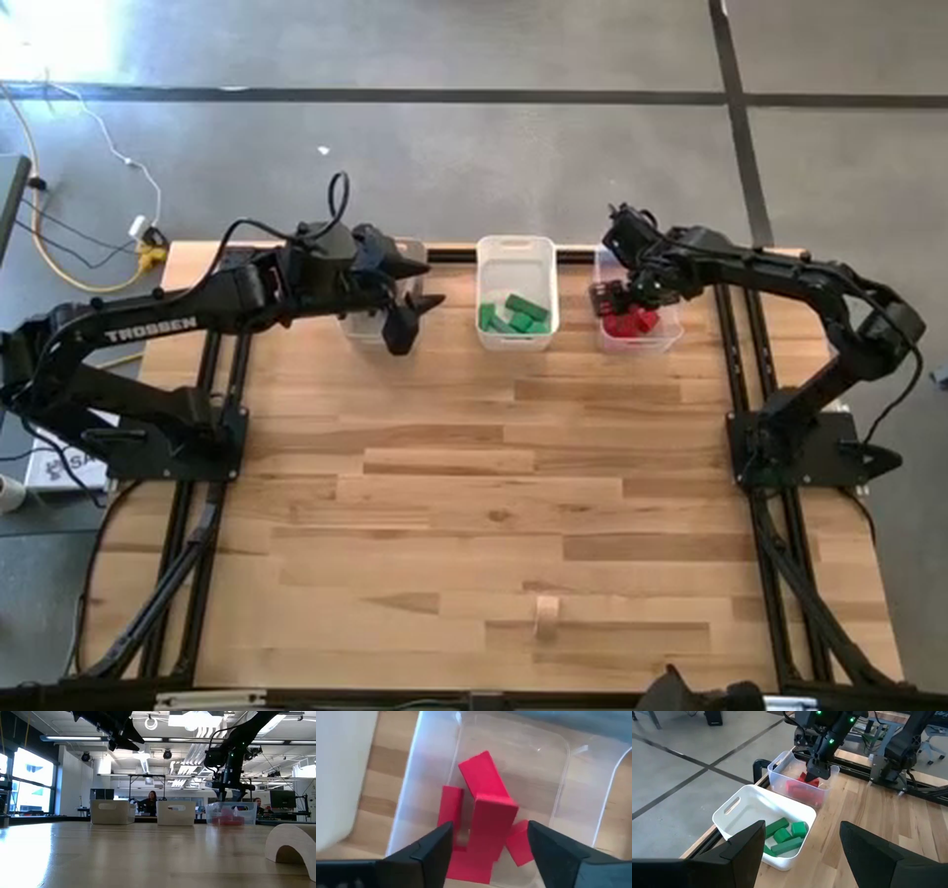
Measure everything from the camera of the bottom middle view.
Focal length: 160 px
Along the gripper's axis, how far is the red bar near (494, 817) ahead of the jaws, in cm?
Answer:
0.6 cm
